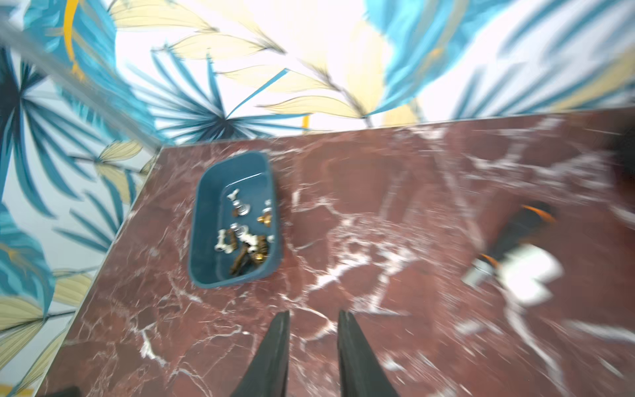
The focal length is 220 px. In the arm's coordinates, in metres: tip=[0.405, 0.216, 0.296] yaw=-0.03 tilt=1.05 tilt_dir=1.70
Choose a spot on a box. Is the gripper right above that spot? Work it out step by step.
Box: pixel (205, 220)
Going straight down, the gripper lands at: (363, 339)
Offset right in the image ≈ -0.292 m
Offset up in the image ≈ 0.192 m
Image right, in the arm's axes = (cos(yaw), sin(yaw)) = (cos(-0.03), sin(-0.03)) = (1.000, -0.030)
Image up, in the arm's axes = (-sin(yaw), cos(yaw)) = (0.030, 1.000)
Move = offset right × image right + offset up × image up = -0.292 × (1.000, -0.030) + 0.192 × (0.030, 1.000) = (-0.286, 0.201) m
New position = tip + move = (0.405, 0.216) + (-0.286, 0.201) = (0.119, 0.417) m
Distance to move = √((-0.286)² + 0.201²) = 0.350 m
Lined up (within 0.02 m)? 0.350 ≥ 0.02, so no
